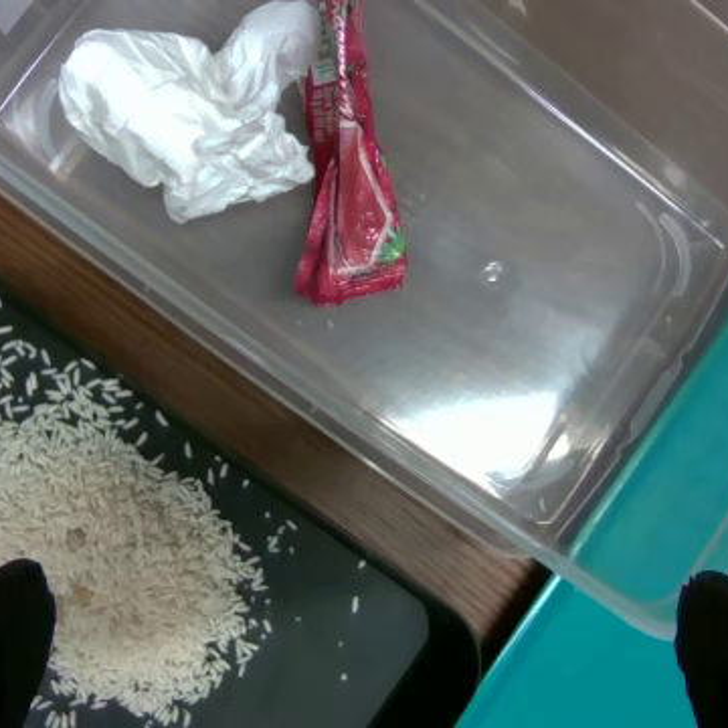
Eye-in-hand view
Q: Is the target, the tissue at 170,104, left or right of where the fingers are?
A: left
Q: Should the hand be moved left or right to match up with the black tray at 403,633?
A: right
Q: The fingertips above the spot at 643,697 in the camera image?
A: yes
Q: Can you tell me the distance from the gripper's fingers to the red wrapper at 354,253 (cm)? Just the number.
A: 17.9
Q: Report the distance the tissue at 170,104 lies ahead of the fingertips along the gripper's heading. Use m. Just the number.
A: 0.165
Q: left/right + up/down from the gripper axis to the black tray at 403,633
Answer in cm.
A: right 1.5, then down 15.3
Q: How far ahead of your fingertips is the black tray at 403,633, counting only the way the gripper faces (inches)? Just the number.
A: 5.1
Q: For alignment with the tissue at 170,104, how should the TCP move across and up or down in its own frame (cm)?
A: left 6.6, then up 5.5
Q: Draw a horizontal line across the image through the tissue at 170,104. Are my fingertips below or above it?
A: below
